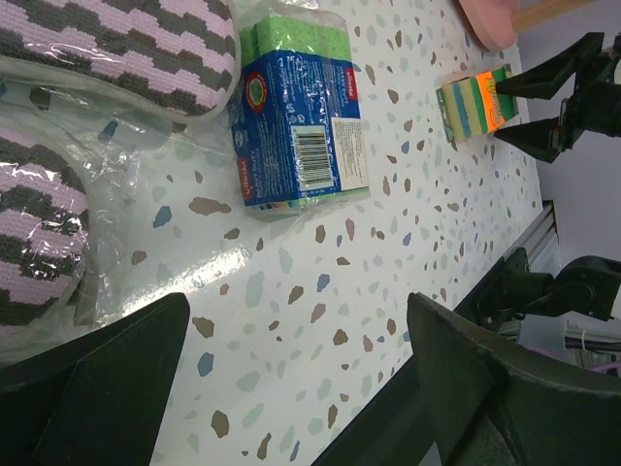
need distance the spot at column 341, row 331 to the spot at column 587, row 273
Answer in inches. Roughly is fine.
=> 13 inches
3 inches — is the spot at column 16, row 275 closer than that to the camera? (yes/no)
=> no
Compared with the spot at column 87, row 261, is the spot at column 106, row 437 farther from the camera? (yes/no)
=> no
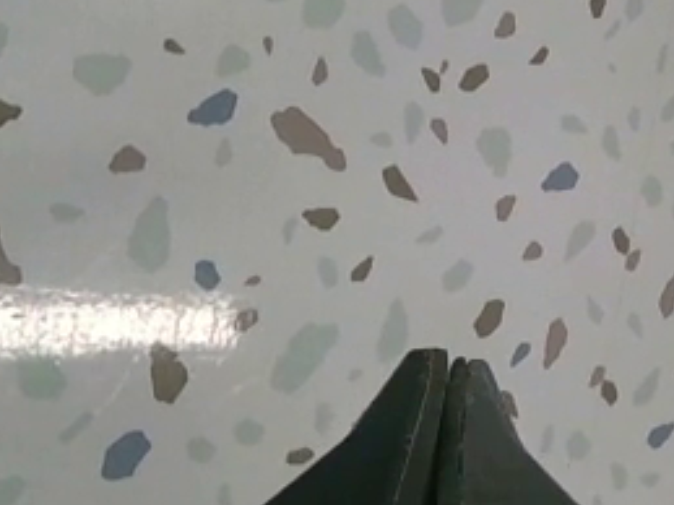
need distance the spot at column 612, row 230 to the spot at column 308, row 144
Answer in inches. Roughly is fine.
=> 6 inches
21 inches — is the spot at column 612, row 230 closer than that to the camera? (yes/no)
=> yes
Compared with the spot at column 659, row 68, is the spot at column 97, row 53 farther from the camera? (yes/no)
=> no
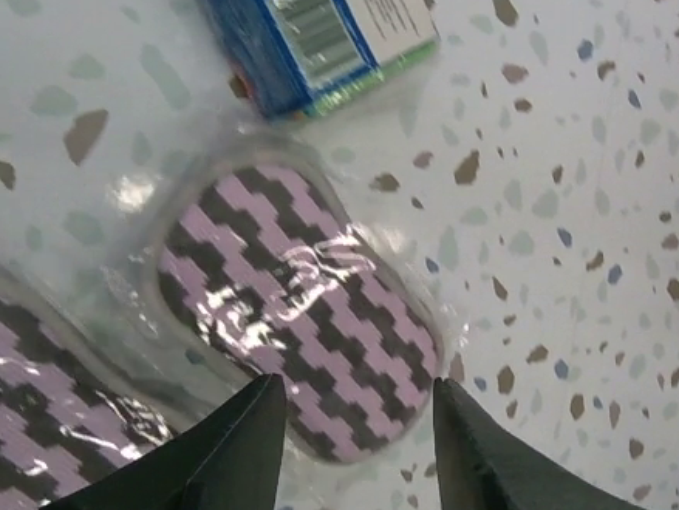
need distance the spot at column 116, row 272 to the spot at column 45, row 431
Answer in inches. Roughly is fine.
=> 3 inches
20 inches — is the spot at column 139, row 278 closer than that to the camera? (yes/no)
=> yes
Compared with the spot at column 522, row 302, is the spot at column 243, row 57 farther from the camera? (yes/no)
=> no
